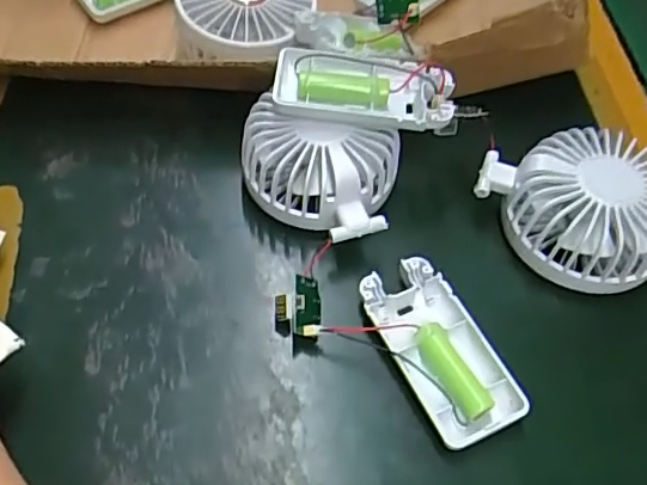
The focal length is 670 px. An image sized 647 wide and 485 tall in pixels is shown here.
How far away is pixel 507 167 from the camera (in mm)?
376

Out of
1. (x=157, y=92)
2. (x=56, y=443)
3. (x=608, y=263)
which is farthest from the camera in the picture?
(x=157, y=92)

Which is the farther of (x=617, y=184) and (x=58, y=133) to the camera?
(x=58, y=133)

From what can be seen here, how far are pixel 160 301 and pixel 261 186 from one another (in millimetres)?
83

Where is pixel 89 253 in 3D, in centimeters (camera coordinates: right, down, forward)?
(-12.7, 0.6, 35.6)

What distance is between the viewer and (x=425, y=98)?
36.2cm

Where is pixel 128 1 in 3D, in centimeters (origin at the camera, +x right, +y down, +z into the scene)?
(-13.1, -16.2, 44.3)

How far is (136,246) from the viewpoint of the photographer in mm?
364

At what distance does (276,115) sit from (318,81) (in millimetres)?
29

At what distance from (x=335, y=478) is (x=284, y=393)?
4.6 centimetres

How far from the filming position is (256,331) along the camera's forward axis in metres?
0.338

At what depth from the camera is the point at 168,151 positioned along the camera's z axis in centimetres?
40.4

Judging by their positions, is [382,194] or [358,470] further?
[382,194]

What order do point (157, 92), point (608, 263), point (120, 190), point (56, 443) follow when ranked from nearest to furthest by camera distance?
point (56, 443)
point (608, 263)
point (120, 190)
point (157, 92)

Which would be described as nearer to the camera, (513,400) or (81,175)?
(513,400)

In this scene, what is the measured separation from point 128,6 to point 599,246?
1.087 feet

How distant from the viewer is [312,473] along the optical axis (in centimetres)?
30.4

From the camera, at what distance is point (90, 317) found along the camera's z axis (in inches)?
13.19

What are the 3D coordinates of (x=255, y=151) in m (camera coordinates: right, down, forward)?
(-0.037, -0.050, 0.362)

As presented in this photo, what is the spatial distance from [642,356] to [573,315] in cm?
3.8

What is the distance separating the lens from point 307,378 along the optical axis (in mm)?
329

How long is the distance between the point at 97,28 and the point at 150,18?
0.037m

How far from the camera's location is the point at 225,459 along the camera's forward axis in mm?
302
